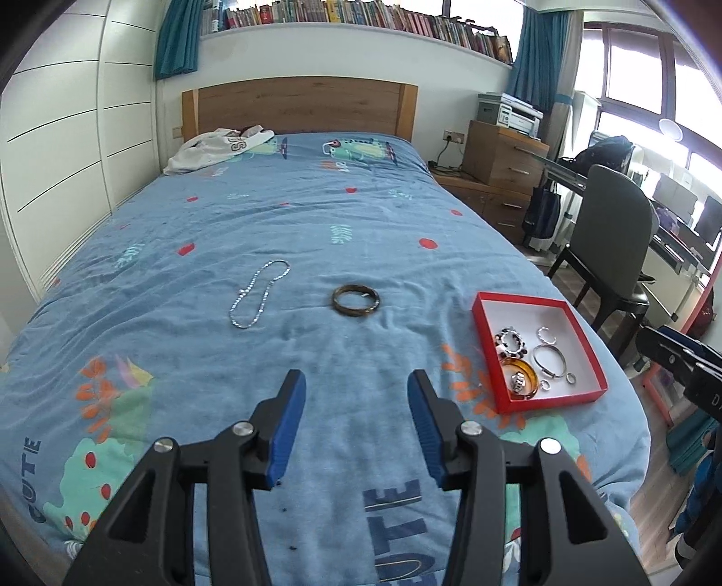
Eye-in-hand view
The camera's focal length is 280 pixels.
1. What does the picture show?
A gripper is held over a bed with jewellery on it, in a bedroom with a bookshelf and a desk by the window.
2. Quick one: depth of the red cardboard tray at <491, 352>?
Roughly 0.35 meters.
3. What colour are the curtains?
Teal blue
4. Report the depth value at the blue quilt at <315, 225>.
Roughly 0.64 meters.
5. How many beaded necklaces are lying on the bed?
There is one beaded necklace on the bed.
